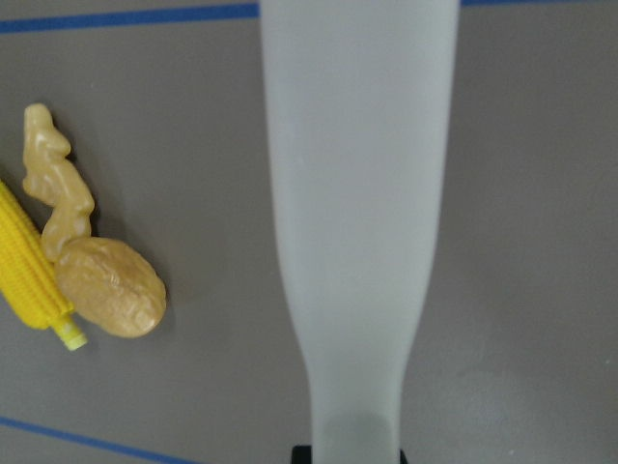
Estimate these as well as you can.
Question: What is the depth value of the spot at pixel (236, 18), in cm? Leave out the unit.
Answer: 31.5

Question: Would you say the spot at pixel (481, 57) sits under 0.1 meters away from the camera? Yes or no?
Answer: No

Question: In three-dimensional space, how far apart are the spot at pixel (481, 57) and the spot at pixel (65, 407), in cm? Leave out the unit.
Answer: 49.0

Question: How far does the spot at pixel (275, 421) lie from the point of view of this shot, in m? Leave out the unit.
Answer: 0.387

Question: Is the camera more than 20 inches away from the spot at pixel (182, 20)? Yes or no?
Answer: No

